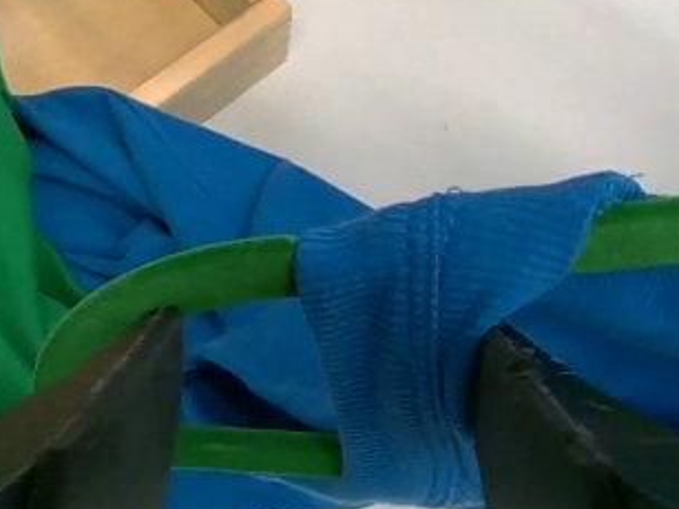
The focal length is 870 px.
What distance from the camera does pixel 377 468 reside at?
15.7 centimetres

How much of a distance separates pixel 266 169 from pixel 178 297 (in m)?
0.270

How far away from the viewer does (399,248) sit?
0.132 meters

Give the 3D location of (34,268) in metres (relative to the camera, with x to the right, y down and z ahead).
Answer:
(-0.129, 0.006, 0.363)

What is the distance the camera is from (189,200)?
40.1 centimetres

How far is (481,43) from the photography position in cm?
54.0

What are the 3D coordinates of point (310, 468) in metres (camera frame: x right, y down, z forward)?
(-0.006, 0.041, 0.168)

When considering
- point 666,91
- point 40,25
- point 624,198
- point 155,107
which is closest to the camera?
point 624,198

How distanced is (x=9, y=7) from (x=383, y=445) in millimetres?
442

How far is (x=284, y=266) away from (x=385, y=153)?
1.209 ft

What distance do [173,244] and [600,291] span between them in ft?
0.903

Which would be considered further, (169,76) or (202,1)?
(202,1)

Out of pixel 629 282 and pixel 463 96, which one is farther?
pixel 463 96

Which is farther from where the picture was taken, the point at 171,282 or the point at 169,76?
the point at 169,76

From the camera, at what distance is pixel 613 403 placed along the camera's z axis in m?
0.106

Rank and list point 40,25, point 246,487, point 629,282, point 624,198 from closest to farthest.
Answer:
point 624,198 < point 629,282 < point 246,487 < point 40,25

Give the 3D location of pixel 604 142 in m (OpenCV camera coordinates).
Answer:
(0.162, -0.069, 0.525)

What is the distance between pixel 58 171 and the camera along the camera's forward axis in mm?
407

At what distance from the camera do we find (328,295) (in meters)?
0.139

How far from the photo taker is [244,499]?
39.9 cm

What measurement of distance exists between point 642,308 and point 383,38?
0.398 m

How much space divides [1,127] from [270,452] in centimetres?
25.6

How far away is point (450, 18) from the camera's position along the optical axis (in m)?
0.544
